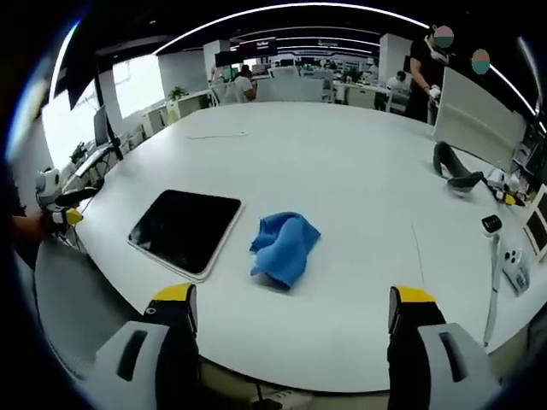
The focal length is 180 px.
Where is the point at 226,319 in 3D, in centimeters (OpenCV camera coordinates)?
(-6.9, 13.8, 18.1)

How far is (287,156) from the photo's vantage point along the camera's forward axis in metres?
0.45

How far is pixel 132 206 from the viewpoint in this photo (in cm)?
34.7

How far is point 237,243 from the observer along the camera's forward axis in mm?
263

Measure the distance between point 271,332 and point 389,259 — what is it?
19.4 cm

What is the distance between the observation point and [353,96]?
2.52 metres

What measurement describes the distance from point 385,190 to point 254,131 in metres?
0.48

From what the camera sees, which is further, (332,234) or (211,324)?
(332,234)

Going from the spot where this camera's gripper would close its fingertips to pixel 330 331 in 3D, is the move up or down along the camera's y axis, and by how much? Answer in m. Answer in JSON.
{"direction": "down", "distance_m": 0.089}

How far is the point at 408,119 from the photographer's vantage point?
84.7 cm

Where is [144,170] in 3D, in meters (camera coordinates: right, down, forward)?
(-0.490, -0.131, 0.485)

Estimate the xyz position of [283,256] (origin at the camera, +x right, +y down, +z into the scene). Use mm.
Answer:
(0, 58, 205)

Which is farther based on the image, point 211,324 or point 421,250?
point 421,250

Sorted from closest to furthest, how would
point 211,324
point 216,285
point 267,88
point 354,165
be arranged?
point 211,324 < point 216,285 < point 354,165 < point 267,88

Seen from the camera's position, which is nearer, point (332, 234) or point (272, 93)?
point (332, 234)

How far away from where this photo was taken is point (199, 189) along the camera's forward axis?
369 millimetres

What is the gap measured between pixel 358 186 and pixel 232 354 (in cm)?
36.4

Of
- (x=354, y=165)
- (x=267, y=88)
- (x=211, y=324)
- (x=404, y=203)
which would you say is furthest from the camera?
(x=267, y=88)

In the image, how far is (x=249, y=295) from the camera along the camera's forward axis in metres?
0.20

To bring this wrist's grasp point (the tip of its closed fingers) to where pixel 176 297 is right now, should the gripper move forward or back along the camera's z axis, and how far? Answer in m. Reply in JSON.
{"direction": "back", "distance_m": 0.047}

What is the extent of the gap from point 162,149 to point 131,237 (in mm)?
487

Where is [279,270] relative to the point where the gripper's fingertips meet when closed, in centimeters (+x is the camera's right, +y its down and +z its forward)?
(-1.5, 1.7, 7.0)

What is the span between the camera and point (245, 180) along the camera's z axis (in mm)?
377

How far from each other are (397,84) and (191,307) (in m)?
3.98

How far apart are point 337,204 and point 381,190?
119 mm

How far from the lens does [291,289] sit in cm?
21.0

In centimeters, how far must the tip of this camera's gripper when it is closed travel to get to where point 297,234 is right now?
10.5
